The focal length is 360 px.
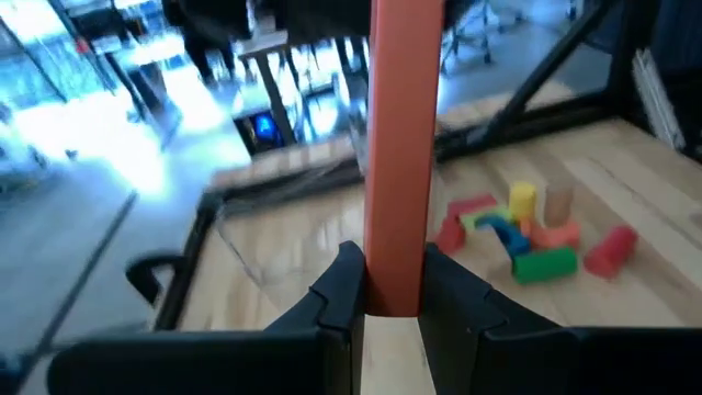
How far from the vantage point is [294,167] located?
2.298 feet

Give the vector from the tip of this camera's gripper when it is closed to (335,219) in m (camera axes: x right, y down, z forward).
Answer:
(-0.041, 0.011, 0.449)

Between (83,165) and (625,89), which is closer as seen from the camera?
(625,89)

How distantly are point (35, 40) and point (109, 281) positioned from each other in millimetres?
2916

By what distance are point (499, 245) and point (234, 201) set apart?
1.478 ft

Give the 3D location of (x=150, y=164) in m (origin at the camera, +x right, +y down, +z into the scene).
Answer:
(-1.695, -0.307, 2.937)

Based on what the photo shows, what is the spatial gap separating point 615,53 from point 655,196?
0.255 m

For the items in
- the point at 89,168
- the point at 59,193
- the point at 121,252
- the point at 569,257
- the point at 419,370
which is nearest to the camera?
the point at 419,370

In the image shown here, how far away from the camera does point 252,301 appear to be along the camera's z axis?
46.8cm

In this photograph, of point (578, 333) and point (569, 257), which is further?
point (569, 257)

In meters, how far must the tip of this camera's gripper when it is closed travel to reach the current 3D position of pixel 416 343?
0.298

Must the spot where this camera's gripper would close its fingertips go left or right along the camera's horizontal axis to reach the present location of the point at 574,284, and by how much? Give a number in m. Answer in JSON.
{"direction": "right", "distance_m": 0.227}

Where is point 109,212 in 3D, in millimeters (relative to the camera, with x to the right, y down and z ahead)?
(-1699, 79, 2437)

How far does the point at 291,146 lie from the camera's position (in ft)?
6.216

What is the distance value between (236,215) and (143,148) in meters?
3.172

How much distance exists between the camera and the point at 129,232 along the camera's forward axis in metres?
2.181

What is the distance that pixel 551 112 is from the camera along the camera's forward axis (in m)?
0.616

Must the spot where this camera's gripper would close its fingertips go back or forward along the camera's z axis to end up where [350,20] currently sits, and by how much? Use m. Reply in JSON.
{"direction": "forward", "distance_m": 0.084}

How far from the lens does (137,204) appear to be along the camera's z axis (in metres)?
2.445

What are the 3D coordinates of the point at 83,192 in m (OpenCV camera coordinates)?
(-2.147, -0.066, 2.789)

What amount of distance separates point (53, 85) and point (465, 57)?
13.075 ft

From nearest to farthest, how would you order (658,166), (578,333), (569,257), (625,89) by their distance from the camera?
(578,333), (569,257), (658,166), (625,89)

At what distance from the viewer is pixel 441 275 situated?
0.269ft

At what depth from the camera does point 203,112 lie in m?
3.585

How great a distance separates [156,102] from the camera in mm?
3844

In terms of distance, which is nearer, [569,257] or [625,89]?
[569,257]

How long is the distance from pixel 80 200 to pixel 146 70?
66.21 inches
